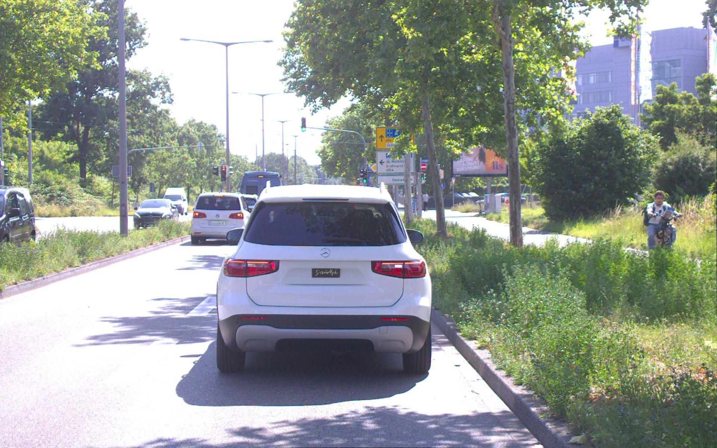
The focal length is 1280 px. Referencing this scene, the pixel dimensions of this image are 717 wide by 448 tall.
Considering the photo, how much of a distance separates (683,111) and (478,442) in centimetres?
5824

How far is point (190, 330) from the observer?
1458 centimetres

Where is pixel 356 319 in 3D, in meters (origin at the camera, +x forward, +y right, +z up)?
(10.15, 0.00, -0.79)

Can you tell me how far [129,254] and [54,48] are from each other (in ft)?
86.9

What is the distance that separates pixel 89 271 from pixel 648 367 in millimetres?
15619

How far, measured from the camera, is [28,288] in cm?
1949

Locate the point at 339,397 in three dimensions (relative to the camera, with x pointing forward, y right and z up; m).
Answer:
(9.82, -0.13, -1.36)

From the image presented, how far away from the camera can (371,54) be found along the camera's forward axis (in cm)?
5171

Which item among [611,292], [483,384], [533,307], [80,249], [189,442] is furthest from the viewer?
[80,249]

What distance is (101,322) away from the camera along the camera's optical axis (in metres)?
15.3

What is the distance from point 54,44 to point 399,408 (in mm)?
45791

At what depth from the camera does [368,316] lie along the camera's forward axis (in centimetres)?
1016

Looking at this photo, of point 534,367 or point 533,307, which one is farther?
point 533,307

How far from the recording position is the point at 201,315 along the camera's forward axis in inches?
652

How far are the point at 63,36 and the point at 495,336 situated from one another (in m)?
44.7

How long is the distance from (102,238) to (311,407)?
1827 cm

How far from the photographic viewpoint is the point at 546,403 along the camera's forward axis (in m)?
8.79

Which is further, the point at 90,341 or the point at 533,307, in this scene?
the point at 90,341

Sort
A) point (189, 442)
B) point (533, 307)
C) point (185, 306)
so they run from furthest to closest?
point (185, 306) → point (533, 307) → point (189, 442)

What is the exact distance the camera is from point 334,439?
26.6 ft

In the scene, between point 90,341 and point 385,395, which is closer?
point 385,395

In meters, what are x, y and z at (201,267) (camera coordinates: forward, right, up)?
(27.19, -3.29, -1.01)

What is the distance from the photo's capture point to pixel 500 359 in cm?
1080
